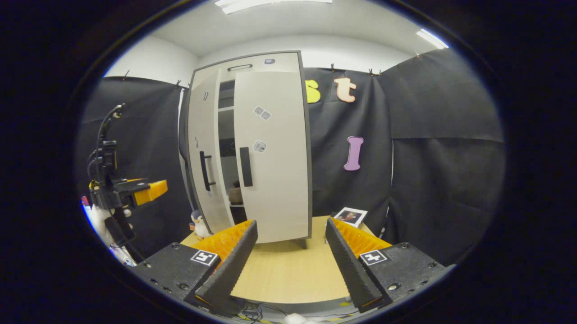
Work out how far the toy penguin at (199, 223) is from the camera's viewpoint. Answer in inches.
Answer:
23 in
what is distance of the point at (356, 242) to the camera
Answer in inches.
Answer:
4 in
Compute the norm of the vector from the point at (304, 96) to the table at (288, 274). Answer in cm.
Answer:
83 cm
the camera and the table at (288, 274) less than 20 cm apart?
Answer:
no
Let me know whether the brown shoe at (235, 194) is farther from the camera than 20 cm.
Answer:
yes
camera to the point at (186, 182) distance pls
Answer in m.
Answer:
1.11 m
